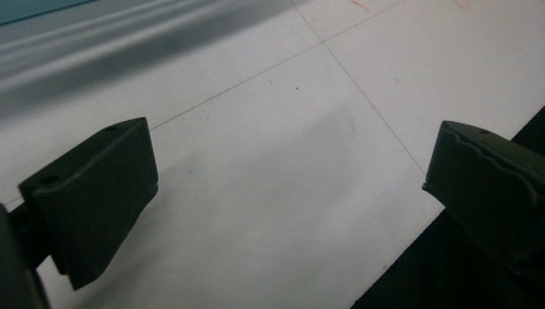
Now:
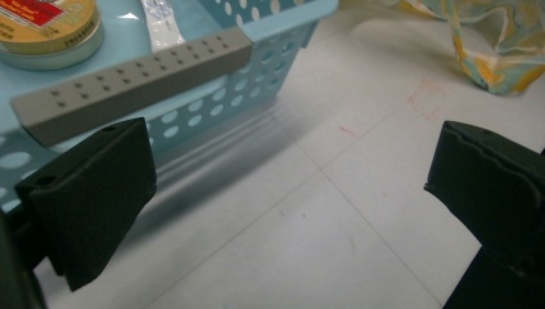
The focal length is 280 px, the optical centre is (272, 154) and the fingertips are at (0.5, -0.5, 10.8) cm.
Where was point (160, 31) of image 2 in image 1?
out of view
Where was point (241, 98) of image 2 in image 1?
out of view
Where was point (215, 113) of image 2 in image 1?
out of view
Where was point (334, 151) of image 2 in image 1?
[342, 24]
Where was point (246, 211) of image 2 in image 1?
[226, 74]
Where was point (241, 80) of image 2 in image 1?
out of view
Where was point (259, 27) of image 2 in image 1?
out of view
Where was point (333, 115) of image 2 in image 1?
out of view
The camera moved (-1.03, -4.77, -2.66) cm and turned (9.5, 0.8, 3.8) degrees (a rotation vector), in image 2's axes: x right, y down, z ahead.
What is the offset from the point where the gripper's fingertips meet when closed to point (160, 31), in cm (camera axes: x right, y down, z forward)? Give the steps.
Same point in image 1: out of view, so can't triangulate
Depth by eye ~ 18.9 cm
Right of the camera ~ -7.7 cm
Down from the camera ~ -8.4 cm
Offset = (right, down, depth) - fingertips = (-7.7, -8.4, 18.9) - (0.5, -0.5, 10.8) = (-8.2, -7.9, 8.1) cm
Between the fingers? no
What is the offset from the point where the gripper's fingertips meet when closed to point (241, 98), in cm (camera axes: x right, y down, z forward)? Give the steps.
Same point in image 1: out of view, so can't triangulate
Depth by eye ~ 17.2 cm
Right of the camera = (x - centre x) * depth / focal length = (241 - 272) * 17.2 / 280 = -1.9 cm
Down from the camera = (y - centre y) * depth / focal length = (98 - 154) * 17.2 / 280 = -3.4 cm
Offset = (right, down, depth) - fingertips = (-1.9, -3.4, 17.2) - (0.5, -0.5, 10.8) = (-2.4, -2.9, 6.4) cm
Between the fingers? no
